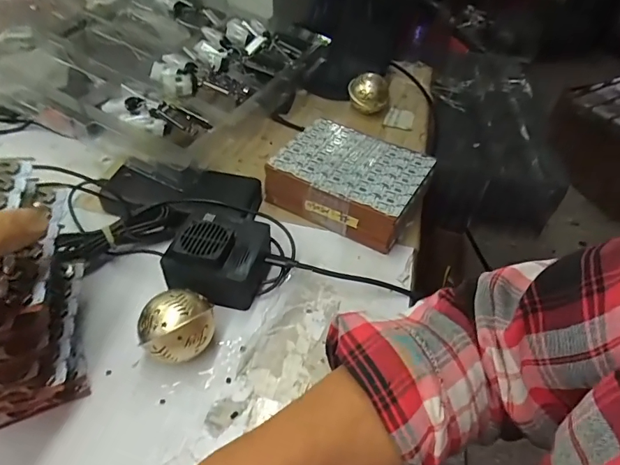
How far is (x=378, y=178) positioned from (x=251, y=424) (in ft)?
0.845

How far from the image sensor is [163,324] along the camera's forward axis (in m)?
0.323

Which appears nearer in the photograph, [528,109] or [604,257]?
[604,257]

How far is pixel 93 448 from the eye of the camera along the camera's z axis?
31.1cm

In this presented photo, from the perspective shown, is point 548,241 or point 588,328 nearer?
point 588,328

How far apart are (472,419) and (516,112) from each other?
92.1 cm

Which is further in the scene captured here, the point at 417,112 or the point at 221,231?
the point at 417,112

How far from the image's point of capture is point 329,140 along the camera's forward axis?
1.624ft

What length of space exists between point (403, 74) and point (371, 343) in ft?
1.738

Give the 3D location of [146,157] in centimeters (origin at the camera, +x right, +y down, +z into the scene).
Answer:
(-17.5, -8.1, 48.3)

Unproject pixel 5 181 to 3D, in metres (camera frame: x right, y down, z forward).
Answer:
(-0.196, -0.033, 0.294)

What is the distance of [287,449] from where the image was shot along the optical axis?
24.3 cm

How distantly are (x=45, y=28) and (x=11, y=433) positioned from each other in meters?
0.544

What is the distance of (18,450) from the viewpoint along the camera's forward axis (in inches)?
12.16

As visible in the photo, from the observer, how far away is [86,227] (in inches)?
18.68

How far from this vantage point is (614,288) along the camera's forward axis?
0.228 meters

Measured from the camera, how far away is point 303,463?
0.797 feet

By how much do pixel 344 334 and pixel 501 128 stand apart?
3.151 ft

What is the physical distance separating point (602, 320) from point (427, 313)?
120 millimetres

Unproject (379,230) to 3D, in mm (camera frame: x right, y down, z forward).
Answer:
(68, -2, 426)

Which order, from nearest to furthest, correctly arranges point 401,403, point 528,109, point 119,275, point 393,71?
point 401,403 < point 119,275 < point 393,71 < point 528,109

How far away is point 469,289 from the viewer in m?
0.324

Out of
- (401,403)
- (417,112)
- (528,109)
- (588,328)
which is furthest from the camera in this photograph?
(528,109)
